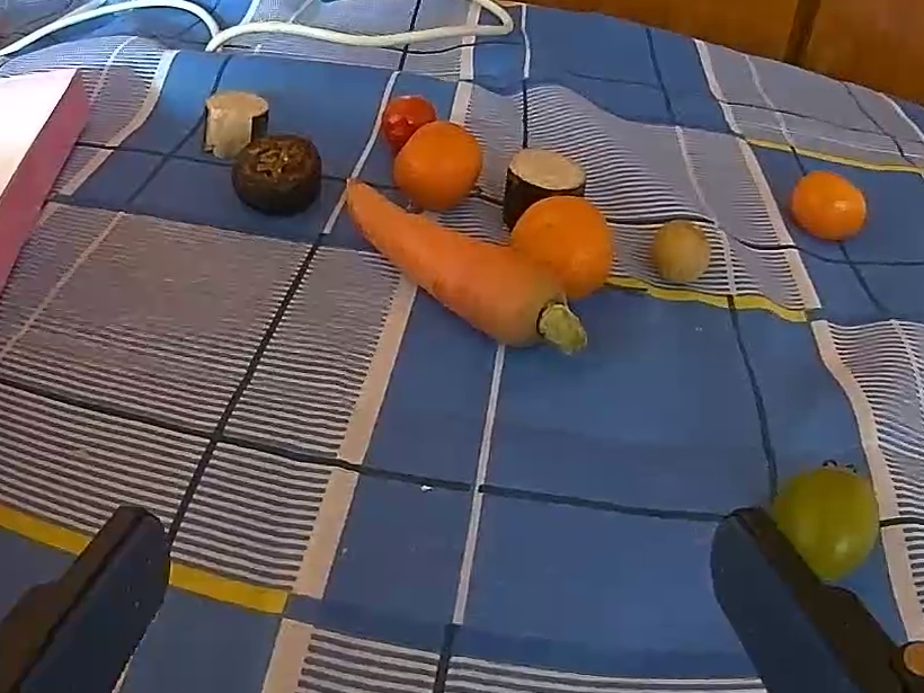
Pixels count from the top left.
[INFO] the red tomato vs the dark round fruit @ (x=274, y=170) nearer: dark round fruit
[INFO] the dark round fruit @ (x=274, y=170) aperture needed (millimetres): 38
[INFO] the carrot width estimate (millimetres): 26
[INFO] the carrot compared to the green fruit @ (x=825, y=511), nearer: green fruit
